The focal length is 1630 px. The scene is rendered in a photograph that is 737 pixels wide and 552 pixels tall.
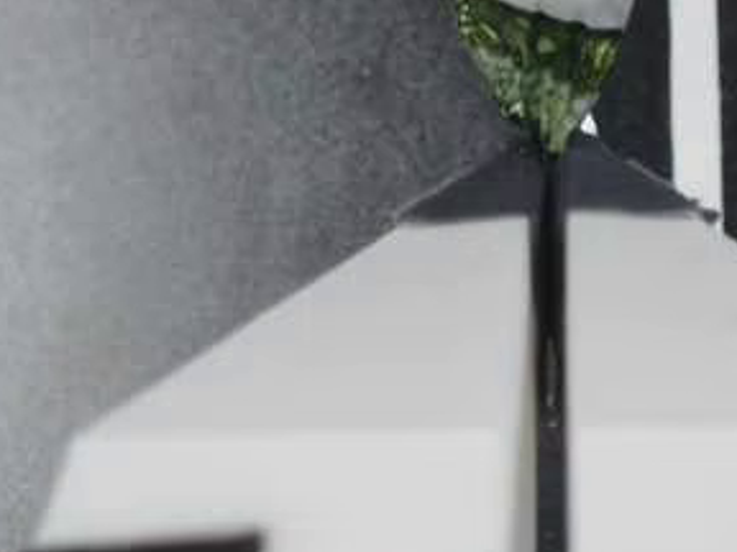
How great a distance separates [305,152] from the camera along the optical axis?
0.323m

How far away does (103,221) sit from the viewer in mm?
328

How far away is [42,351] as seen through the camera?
326 millimetres

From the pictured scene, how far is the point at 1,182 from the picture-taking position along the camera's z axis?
0.332m

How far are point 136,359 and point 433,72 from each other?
0.263 ft

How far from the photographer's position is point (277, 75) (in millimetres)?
326

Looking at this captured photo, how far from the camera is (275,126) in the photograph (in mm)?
325

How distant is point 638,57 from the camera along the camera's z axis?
31.5cm

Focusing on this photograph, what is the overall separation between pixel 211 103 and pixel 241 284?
37mm

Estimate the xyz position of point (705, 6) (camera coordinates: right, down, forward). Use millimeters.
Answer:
(66, -53, 314)

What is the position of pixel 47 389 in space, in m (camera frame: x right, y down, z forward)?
(-0.062, 0.022, 0.325)

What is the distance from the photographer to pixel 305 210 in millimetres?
321

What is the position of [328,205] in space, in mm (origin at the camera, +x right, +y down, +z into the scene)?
(-8, -14, 321)

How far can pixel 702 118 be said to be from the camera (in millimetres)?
311
